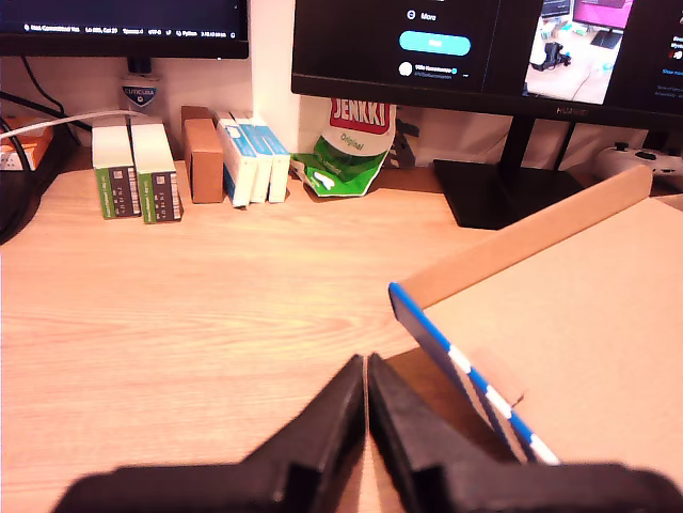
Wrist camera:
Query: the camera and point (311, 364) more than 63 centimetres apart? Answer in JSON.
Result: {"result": false}
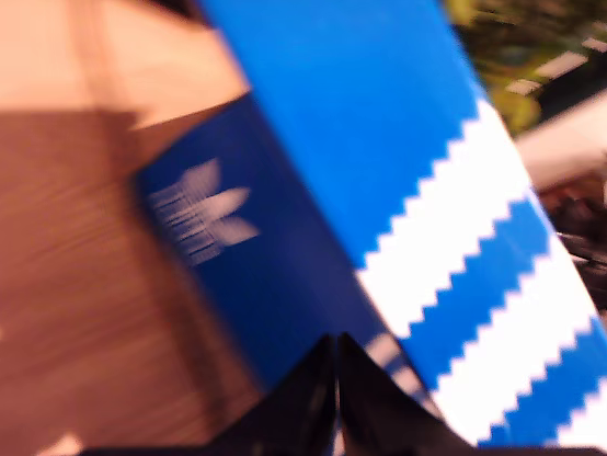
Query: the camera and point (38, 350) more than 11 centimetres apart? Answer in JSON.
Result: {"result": true}
